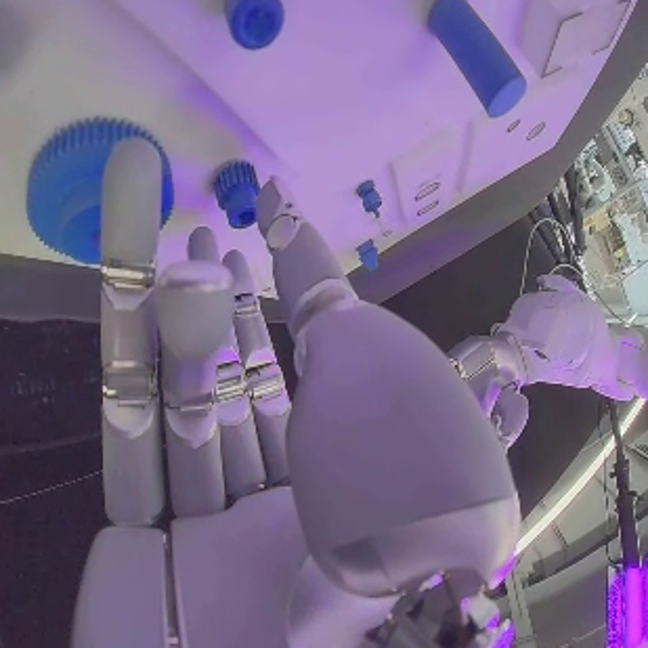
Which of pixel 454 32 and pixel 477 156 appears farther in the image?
pixel 477 156

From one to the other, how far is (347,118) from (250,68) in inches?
2.26

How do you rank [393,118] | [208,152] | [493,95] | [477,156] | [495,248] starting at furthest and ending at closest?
[495,248] > [477,156] > [393,118] > [208,152] > [493,95]

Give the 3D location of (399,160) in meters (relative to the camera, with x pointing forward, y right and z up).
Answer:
(0.174, 0.051, 0.088)

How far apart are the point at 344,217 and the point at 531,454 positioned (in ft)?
4.56

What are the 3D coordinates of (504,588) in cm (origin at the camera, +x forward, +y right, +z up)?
(194.7, 173.1, -203.4)

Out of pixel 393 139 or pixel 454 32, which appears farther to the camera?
pixel 393 139

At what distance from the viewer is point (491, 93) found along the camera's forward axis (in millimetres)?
68

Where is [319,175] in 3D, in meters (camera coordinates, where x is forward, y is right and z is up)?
(0.154, -0.002, 0.068)

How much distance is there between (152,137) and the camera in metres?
0.08

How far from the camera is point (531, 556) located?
2.21m

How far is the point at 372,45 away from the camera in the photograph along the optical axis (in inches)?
3.18

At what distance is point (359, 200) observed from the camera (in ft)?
0.69

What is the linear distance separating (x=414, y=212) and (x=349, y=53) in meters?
0.19

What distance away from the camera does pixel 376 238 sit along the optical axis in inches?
11.78

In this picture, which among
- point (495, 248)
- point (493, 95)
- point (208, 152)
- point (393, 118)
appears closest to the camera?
point (493, 95)

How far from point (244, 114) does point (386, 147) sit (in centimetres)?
10.2

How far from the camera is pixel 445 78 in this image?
0.364 feet

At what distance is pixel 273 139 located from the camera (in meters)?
0.11

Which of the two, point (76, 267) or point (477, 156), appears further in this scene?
point (477, 156)

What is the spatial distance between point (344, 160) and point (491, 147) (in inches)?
5.98

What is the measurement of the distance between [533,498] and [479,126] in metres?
1.52

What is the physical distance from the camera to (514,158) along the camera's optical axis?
9.63 inches
